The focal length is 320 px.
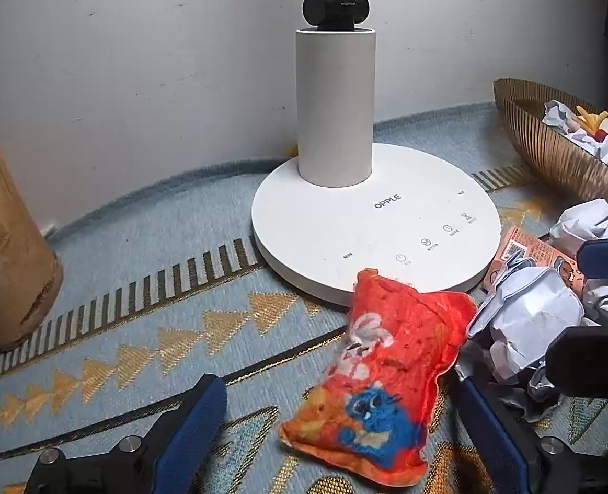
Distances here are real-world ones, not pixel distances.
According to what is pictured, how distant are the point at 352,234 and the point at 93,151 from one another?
20.1 centimetres

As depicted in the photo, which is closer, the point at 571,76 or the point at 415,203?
the point at 415,203

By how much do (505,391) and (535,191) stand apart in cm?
21.5

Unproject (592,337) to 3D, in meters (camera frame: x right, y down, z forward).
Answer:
(0.065, 0.018, 0.049)

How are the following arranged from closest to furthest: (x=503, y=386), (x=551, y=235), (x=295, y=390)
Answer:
(x=503, y=386), (x=295, y=390), (x=551, y=235)

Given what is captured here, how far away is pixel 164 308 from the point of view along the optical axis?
16.7cm

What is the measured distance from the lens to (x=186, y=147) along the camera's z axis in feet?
0.761

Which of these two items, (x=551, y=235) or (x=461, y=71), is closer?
(x=551, y=235)

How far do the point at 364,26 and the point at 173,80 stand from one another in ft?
0.496

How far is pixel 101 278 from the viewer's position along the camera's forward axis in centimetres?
19.0

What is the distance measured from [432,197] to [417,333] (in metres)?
0.110

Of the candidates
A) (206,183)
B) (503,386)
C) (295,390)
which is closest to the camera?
(503,386)

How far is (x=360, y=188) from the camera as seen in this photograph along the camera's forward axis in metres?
0.203

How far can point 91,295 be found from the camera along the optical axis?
0.180 meters

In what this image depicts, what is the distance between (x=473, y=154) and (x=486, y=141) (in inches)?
1.50

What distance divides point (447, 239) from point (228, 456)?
0.153 m

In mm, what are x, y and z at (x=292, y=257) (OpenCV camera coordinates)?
(-6, 5, 162)

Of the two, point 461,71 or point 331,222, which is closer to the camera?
point 331,222

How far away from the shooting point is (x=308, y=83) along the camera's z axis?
16.7 centimetres

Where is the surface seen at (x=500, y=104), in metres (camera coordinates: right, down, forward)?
(0.158, -0.127, 0.215)

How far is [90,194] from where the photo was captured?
21.8 cm

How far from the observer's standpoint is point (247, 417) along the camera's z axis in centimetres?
12.0

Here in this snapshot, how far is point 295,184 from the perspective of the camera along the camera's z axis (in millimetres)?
211
